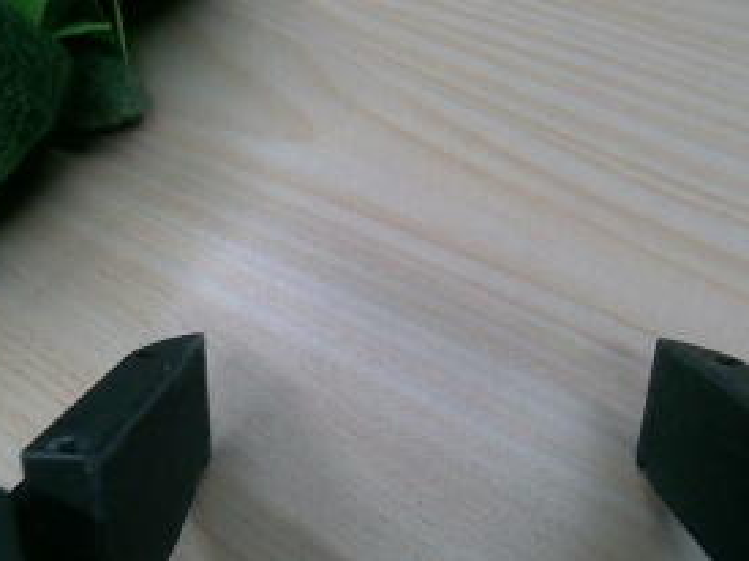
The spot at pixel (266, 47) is 0 mm above the table.
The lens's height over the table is 102 mm.
